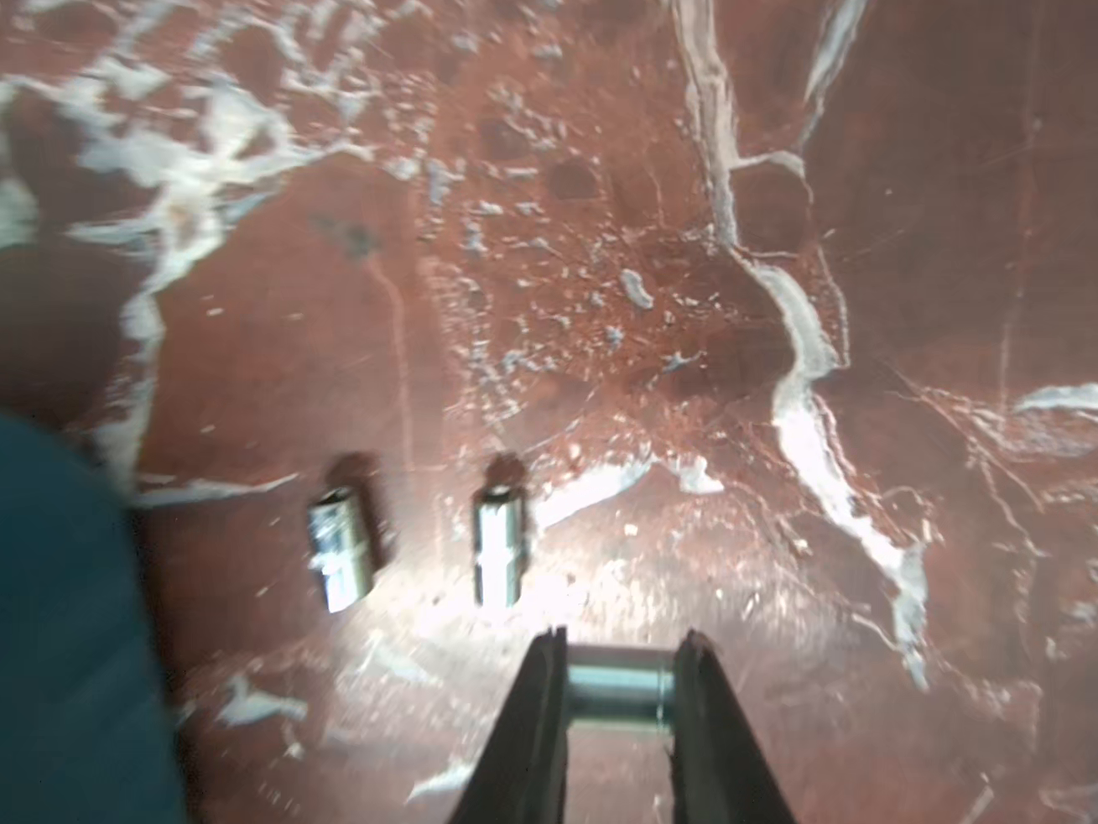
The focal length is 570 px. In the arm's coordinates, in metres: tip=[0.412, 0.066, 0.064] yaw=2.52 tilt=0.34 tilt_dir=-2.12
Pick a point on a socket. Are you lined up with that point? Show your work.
Socket: at (618, 686)
Spot straight below the gripper: (619, 662)
Offset right in the image ≈ 0.000 m
Offset up in the image ≈ -0.001 m
Image right, in the arm's axes = (cos(yaw), sin(yaw)) = (cos(2.52), sin(2.52)) = (-0.813, 0.582)
Image up, in the arm's axes = (-sin(yaw), cos(yaw)) = (-0.582, -0.813)
Move = offset right · image right + offset up · image up = 0.000 · (-0.813, 0.582) + (-0.001) · (-0.582, -0.813) = (0.001, 0.001) m
Target = tip + move = (0.412, 0.066) + (0.001, 0.001) = (0.413, 0.067) m
Distance to move = √(0.001² + 0.001²) = 0.001 m
Lined up (within 0.02 m)? 0.001 < 0.02, so yes
